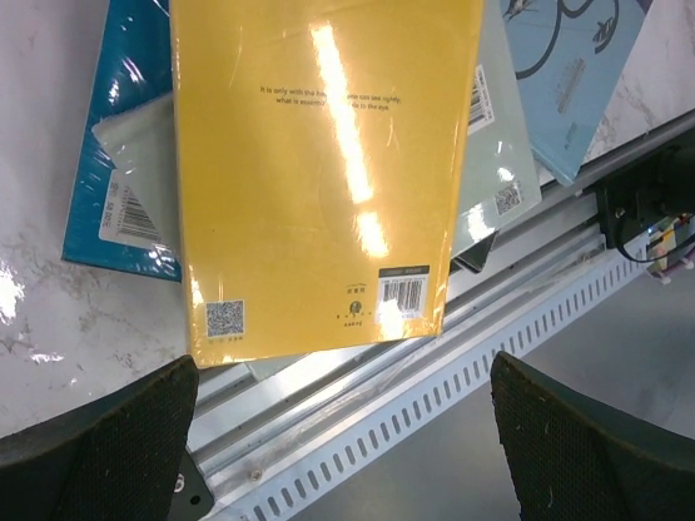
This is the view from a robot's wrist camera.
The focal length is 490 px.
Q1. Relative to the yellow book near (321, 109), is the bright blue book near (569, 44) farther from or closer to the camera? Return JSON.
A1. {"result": "farther"}

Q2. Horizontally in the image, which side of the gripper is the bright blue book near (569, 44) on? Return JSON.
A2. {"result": "right"}

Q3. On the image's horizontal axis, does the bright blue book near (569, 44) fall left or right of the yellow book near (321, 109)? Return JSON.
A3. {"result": "right"}

